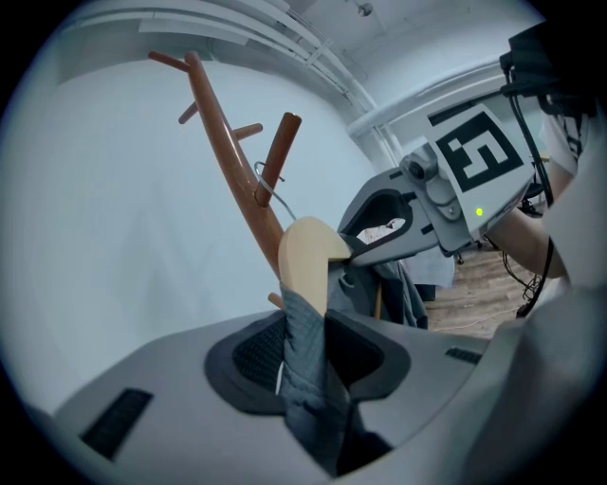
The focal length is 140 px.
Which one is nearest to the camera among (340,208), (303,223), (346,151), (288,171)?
(303,223)

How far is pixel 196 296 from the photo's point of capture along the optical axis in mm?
345

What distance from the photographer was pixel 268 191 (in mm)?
133

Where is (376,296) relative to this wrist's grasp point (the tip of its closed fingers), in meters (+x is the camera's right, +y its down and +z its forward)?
(0.069, 0.006, 0.030)

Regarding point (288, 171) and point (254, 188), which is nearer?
point (254, 188)

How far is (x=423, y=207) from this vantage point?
0.366 feet

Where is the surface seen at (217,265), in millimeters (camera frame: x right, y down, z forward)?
(-272, 77, 405)

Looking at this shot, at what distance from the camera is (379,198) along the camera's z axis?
14.7cm

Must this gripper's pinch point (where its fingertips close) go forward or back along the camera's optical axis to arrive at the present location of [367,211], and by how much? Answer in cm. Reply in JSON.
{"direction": "forward", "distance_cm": 4.9}

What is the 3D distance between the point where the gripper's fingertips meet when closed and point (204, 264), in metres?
0.41

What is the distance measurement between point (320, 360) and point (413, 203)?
0.509ft

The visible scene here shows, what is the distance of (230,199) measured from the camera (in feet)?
1.56

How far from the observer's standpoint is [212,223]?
0.42 m

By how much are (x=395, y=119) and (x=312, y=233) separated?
2357 mm

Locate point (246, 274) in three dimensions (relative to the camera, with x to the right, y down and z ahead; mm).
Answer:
(-198, 112, 460)

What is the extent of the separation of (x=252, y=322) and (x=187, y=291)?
0.41 metres

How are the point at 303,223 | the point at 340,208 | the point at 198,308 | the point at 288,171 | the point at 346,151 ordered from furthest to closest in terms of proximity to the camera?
the point at 346,151
the point at 340,208
the point at 288,171
the point at 198,308
the point at 303,223

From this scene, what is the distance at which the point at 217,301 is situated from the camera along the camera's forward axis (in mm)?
381

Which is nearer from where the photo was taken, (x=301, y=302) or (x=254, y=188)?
(x=301, y=302)

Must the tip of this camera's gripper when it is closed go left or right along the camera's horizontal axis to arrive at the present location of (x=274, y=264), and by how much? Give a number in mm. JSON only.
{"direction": "left", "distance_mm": 41}

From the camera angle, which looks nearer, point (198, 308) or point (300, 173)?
point (198, 308)

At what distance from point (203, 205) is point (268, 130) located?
57.3 cm

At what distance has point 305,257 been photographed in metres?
0.11

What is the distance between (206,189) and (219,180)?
6.4 centimetres

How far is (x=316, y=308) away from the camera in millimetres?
91

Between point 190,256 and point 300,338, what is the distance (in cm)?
43.4

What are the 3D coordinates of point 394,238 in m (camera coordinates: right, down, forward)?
(0.086, -0.003, 0.124)
